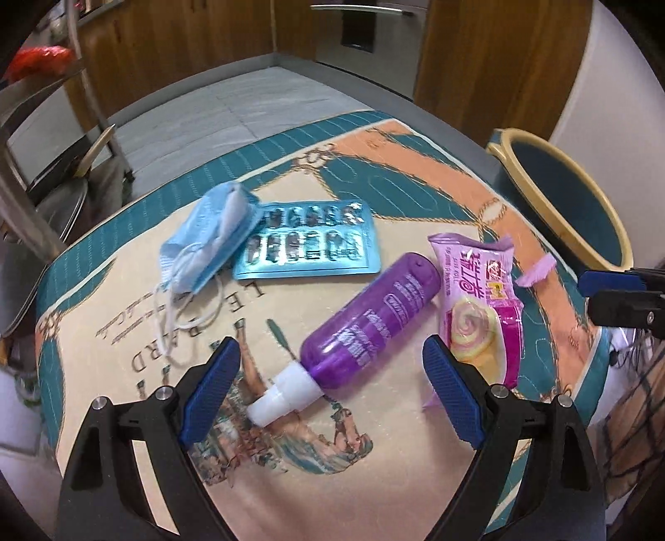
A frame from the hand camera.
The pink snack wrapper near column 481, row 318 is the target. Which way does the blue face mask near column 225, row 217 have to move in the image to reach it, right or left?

right

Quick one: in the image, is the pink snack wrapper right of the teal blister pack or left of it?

right

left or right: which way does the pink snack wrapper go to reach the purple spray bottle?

left

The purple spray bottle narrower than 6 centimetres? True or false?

true

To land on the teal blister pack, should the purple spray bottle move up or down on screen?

up

